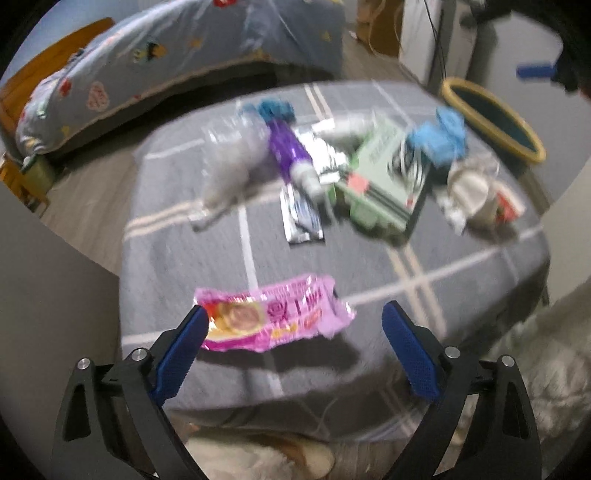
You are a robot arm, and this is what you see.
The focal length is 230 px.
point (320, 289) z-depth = 144 mm
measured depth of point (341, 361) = 140 mm
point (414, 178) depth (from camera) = 191 mm
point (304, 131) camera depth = 256 mm
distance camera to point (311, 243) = 187 mm
